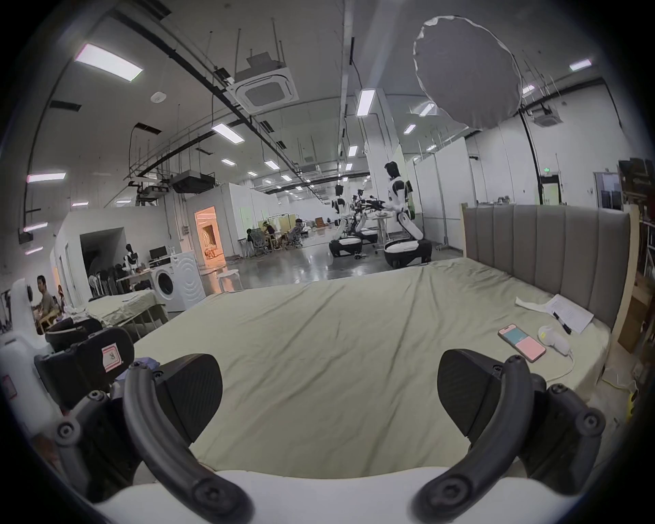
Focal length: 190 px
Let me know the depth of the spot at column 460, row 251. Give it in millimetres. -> 2850 mm.
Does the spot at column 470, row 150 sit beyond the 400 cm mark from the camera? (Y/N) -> Y.
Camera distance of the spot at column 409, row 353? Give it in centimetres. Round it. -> 46 cm.
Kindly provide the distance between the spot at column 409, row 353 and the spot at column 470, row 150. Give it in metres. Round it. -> 11.30 m.
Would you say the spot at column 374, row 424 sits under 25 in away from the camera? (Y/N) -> Y.
